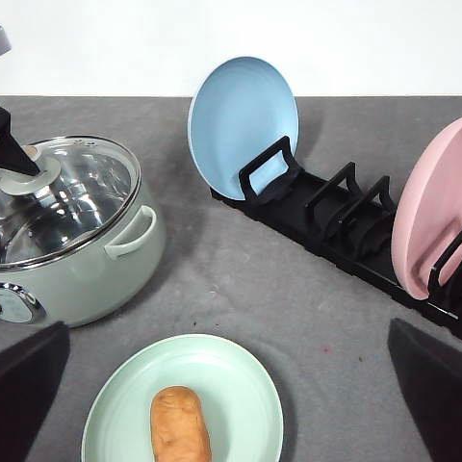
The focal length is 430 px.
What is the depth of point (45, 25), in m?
0.925
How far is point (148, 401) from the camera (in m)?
0.472
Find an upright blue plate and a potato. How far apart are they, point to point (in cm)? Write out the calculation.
Upright blue plate: pixel (243, 115), depth ≈ 64.8 cm
Potato: pixel (180, 423), depth ≈ 40.5 cm
Gap in the image plane ≈ 35.6 cm
Depth gap = 64.8 − 40.5 = 24.3 cm
Distance = √(gap in the image plane² + depth gap²) = √(35.6² + 24.3²) = 43.1 cm
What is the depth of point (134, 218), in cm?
51.4
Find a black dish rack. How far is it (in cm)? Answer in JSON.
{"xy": [346, 231], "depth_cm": 53.9}
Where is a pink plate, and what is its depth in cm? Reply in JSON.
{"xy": [442, 207], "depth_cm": 50.9}
